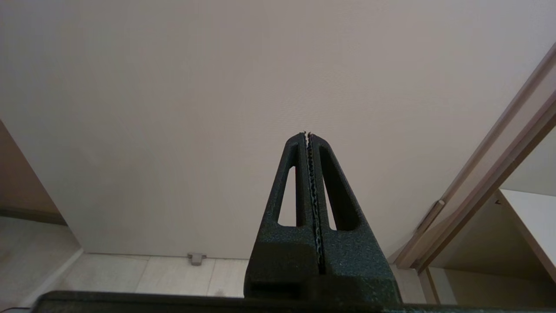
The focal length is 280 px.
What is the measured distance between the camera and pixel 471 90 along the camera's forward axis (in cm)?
48.8

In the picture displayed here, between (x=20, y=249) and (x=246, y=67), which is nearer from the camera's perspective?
(x=246, y=67)

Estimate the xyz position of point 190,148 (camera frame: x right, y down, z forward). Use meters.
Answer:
(-0.181, -0.020, 0.578)

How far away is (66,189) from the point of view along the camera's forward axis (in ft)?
2.157

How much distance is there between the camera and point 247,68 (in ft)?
1.521

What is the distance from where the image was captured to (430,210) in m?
0.716

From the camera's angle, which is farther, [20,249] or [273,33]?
[20,249]

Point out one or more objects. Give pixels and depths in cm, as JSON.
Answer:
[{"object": "door stop", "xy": [196, 258], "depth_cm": 83.8}]

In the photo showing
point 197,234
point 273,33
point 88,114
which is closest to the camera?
point 273,33

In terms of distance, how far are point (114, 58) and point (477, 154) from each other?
0.716 metres

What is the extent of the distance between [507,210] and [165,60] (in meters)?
0.745

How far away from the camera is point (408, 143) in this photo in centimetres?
56.9

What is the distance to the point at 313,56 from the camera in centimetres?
45.2

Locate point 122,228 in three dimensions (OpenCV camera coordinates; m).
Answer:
(-0.425, 0.193, 0.763)

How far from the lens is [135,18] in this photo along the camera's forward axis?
0.413 metres

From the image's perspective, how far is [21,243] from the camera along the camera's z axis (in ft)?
2.800

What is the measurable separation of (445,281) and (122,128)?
0.963 m

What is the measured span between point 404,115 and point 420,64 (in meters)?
0.100
